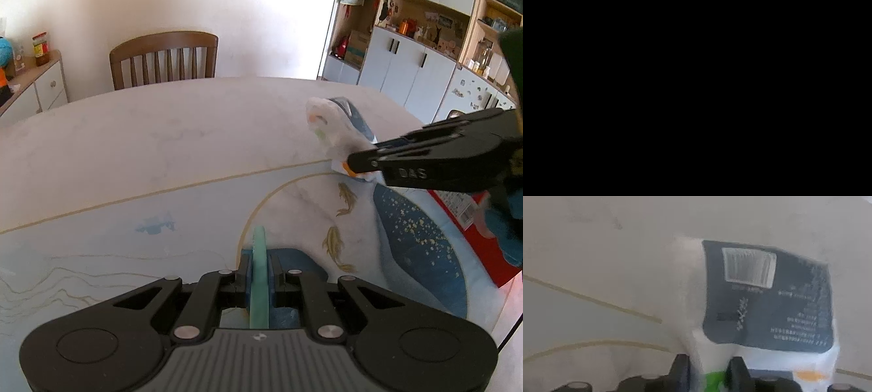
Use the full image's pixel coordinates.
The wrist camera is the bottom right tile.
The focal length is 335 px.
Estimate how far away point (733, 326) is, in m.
0.14
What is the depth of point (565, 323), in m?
0.22
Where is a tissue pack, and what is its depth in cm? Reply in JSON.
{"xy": [762, 310], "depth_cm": 14.2}
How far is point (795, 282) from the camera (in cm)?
14.7
